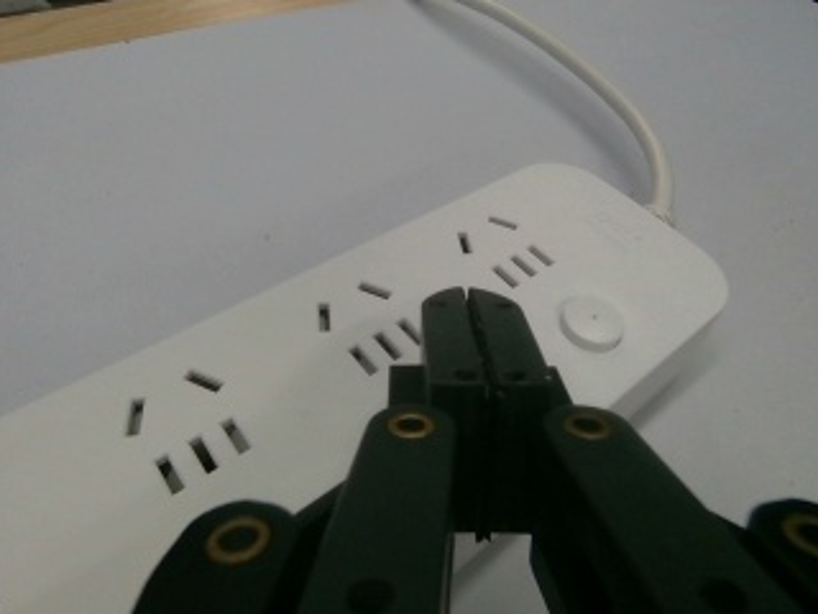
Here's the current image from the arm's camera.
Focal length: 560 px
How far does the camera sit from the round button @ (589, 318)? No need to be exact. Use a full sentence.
In camera coordinates, the round button @ (589, 318) has a depth of 13cm.
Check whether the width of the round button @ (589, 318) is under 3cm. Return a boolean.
True
